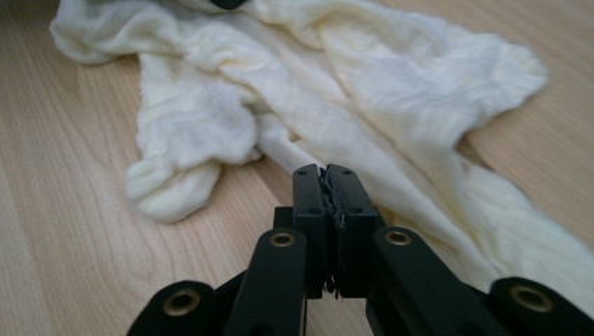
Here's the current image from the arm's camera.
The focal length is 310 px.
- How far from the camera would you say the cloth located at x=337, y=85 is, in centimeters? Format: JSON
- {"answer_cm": 15.5}
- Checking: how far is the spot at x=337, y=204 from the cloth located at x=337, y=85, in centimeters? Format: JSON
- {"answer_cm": 8.9}
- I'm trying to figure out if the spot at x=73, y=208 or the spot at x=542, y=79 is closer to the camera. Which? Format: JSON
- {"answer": "spot at x=73, y=208"}
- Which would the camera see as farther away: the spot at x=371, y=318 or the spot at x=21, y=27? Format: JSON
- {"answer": "spot at x=21, y=27"}
